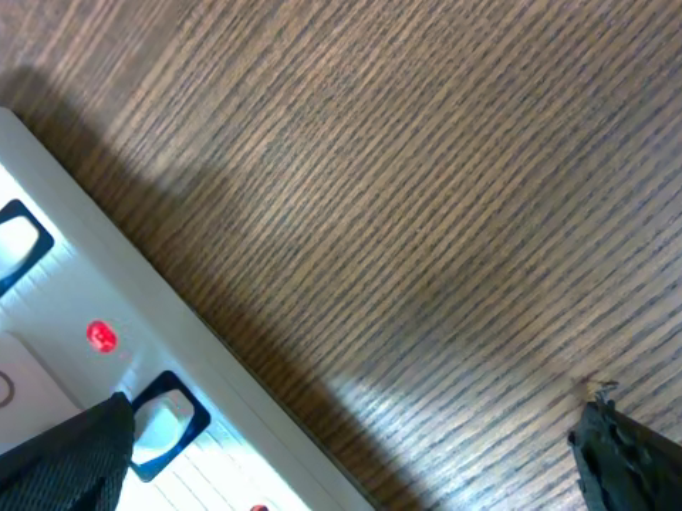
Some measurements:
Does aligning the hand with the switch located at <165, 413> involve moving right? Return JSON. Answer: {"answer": false}
